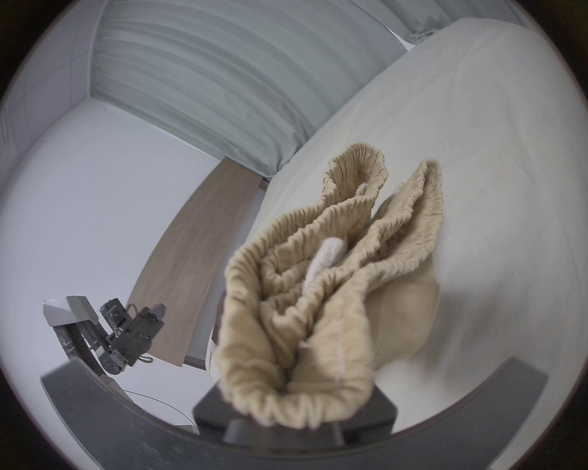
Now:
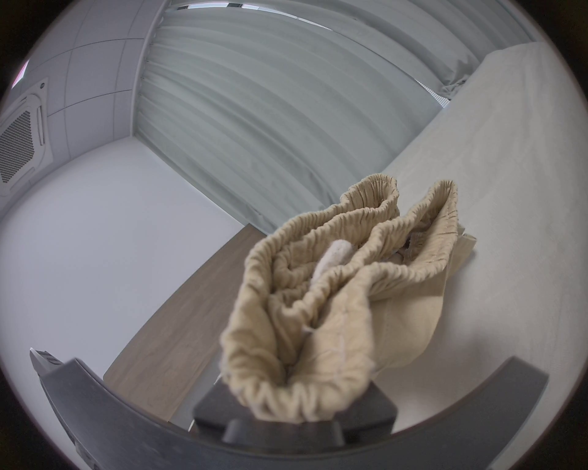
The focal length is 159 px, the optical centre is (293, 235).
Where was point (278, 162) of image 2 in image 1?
[252, 93]
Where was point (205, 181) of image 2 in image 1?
[176, 122]
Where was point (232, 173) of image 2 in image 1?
[205, 109]
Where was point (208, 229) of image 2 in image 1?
[187, 167]
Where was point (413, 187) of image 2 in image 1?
[371, 105]
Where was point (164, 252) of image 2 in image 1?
[149, 196]
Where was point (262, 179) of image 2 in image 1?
[236, 111]
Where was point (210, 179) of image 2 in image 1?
[182, 119]
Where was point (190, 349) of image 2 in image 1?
[194, 274]
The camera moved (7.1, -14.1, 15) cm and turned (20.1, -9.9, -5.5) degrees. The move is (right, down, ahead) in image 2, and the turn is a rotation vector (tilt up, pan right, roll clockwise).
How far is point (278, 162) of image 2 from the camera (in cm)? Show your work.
Same point in image 1: (252, 93)
Lens distortion: too large to triangulate
Depth by eye ≈ 98.3 cm
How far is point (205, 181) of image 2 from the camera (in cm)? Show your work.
Same point in image 1: (176, 122)
Lens distortion: too large to triangulate
Depth by eye ≈ 125.3 cm
